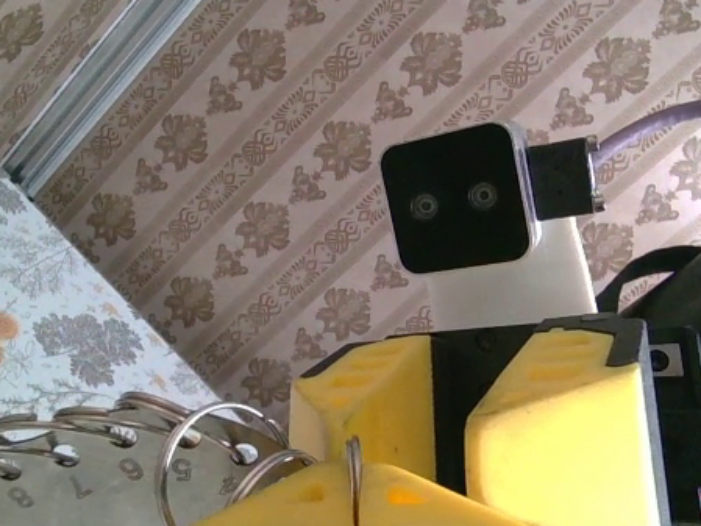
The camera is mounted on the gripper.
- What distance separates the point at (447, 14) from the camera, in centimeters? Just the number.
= 65.6
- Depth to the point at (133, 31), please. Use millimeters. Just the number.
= 681
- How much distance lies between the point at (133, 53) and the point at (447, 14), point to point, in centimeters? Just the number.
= 35.6
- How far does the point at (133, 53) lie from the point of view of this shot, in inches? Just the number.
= 27.3
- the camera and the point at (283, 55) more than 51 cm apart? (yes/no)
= Yes.
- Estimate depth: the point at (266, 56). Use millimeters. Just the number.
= 690
